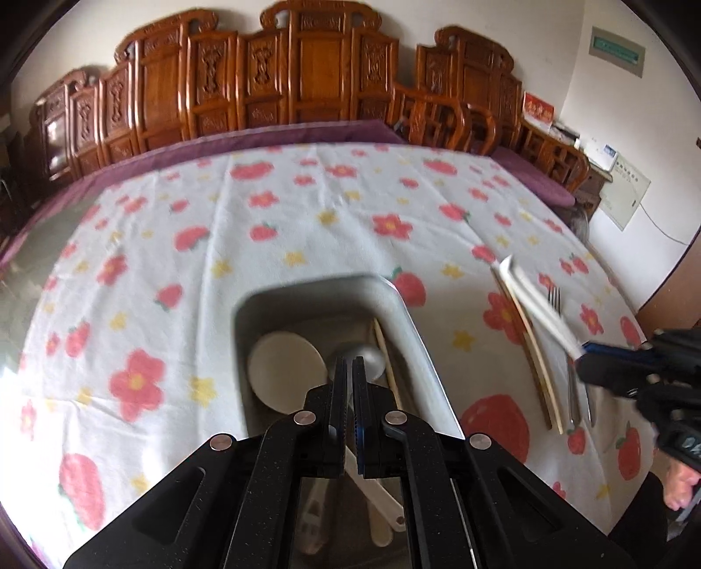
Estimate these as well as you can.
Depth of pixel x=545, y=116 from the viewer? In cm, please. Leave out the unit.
105.8
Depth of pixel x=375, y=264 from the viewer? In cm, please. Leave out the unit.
29.4
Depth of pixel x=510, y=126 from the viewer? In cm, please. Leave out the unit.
112.0
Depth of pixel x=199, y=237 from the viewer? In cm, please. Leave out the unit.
30.0
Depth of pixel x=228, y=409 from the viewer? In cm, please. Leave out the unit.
18.2
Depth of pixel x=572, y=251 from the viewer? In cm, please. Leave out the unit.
38.4
